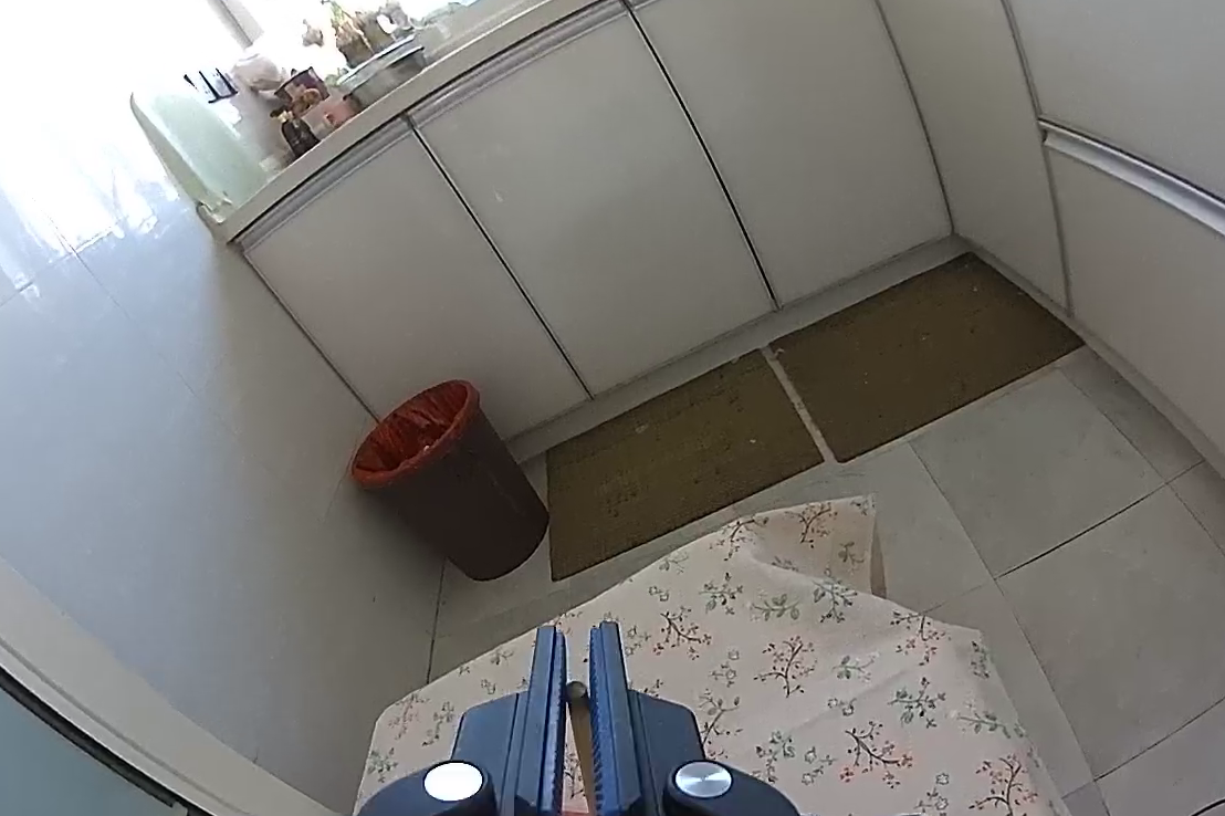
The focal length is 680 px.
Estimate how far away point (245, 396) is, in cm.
99.3
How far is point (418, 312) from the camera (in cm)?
120.8
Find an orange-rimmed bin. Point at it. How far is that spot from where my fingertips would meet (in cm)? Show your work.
Where the fingertips would meet: pixel (584, 670), depth ≈ 12.9 cm
Orange-rimmed bin: pixel (438, 462), depth ≈ 107.1 cm
Forward = object depth - fingertip depth = 107.1 - 12.9 = 94.2 cm
Right of the fingertips ≈ -22.4 cm
Down from the fingertips ≈ -6.7 cm
Total distance = √(forward² + right² + down²) = √(94.2² + (-22.4)² + (-6.7)²) = 97.1 cm
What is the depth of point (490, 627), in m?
1.158
